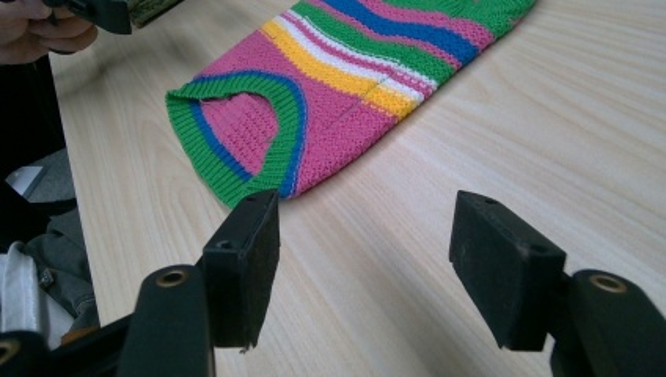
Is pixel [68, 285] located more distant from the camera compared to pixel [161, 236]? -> yes
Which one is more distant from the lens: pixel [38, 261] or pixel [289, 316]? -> pixel [38, 261]
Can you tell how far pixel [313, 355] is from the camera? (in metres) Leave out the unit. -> 0.142
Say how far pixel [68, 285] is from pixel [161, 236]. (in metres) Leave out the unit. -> 0.201
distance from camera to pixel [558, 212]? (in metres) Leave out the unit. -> 0.142
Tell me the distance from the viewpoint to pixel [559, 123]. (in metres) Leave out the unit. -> 0.163
